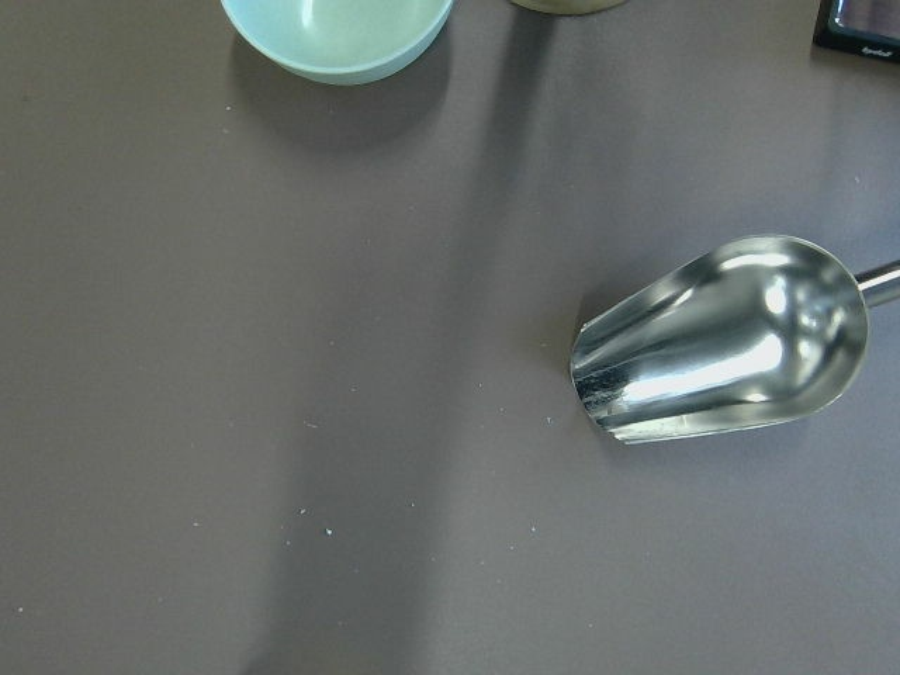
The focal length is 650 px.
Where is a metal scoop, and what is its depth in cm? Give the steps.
Position in the image: (748, 338)
Edges: (724, 245), (750, 426)
Apparent size = sqrt((750 - 724)^2 + (426 - 245)^2) = 183 px
Physical size ≈ 9.5 cm
Distance from the camera = focal length * physical size / apparent size = 650 * 9.5 / 183 = 33.7 cm
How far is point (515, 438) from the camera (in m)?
0.373
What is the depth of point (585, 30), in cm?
38.7
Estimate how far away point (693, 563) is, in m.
0.362
